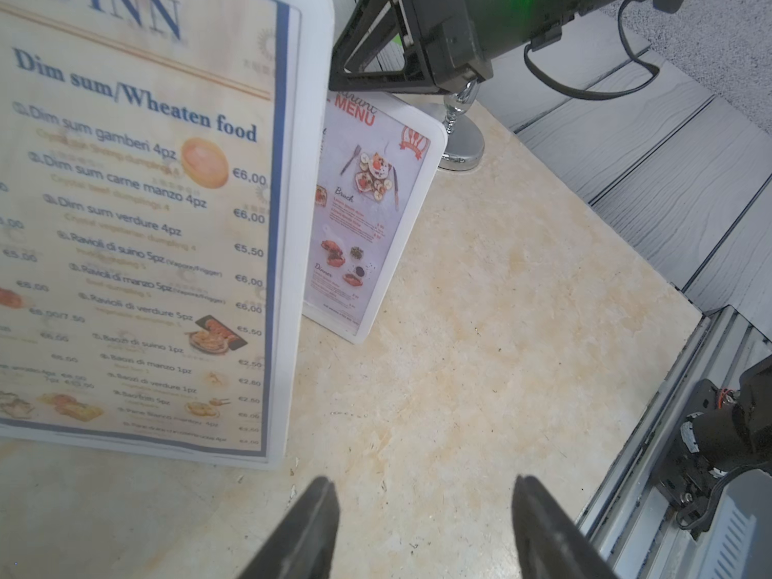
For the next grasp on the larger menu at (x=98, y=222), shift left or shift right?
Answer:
left
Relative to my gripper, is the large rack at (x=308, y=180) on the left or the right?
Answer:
left
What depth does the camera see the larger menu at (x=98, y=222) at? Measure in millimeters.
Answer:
roughly 155 millimetres
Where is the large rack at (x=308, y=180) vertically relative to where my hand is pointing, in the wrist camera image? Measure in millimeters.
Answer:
up: 61 millimetres
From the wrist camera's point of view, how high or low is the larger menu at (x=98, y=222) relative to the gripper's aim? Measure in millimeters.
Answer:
up: 45 millimetres
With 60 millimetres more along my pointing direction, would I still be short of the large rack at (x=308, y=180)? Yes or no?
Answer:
yes
